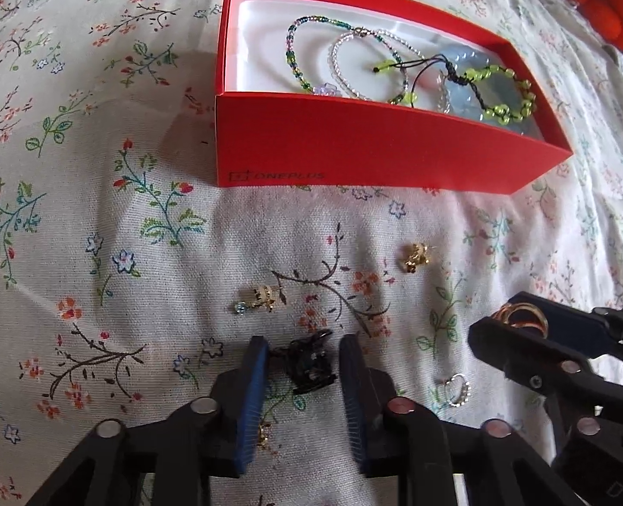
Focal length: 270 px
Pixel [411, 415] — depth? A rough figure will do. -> Approx. 3 inches
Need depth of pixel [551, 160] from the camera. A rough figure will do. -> Approx. 5 inches
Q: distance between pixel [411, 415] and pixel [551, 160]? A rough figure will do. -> Approx. 6 inches
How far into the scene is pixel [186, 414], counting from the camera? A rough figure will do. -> Approx. 3 inches
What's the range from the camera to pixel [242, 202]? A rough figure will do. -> Approx. 5 inches
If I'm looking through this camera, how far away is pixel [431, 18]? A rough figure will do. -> Approx. 5 inches
